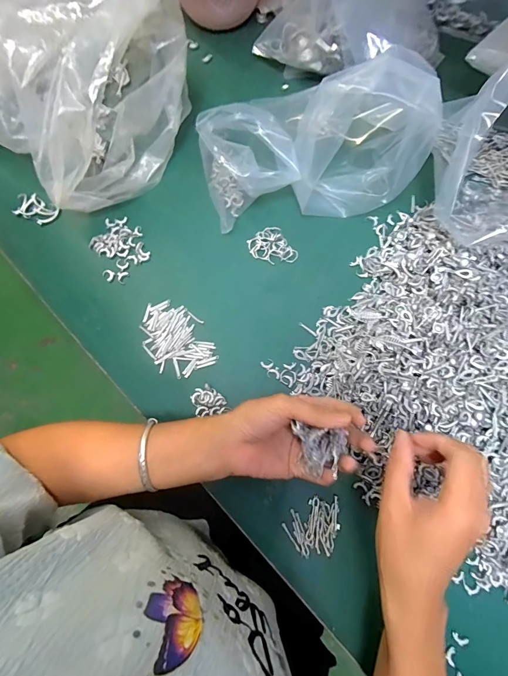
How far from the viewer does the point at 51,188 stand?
374 mm

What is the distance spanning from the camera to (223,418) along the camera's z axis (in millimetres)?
299

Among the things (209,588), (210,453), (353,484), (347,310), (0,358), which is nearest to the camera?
(209,588)

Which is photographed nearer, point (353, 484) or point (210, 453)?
point (210, 453)

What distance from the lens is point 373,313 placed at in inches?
14.92

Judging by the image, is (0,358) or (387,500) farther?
(0,358)

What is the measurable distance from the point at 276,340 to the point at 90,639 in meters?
0.283

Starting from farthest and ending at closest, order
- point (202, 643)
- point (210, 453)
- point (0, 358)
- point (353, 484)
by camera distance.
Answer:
point (0, 358) → point (353, 484) → point (210, 453) → point (202, 643)

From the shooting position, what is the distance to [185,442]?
0.297 metres

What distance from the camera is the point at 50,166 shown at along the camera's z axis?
36.0 centimetres

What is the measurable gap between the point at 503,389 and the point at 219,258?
0.325m

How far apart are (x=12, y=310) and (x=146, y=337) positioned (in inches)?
43.88

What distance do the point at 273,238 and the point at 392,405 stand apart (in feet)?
0.745

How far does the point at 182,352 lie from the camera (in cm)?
38.8

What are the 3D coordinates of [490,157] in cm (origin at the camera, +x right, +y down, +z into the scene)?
(28.6, -21.9, 42.5)

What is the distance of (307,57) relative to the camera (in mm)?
432

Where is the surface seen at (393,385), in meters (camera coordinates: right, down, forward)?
(0.140, 0.047, 0.351)

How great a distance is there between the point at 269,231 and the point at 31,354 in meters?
1.063

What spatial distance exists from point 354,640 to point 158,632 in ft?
0.728

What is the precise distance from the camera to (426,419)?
1.149 feet

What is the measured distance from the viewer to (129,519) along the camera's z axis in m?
0.288

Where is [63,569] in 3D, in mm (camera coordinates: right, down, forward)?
(-117, 143, 216)

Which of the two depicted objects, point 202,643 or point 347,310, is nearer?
point 202,643
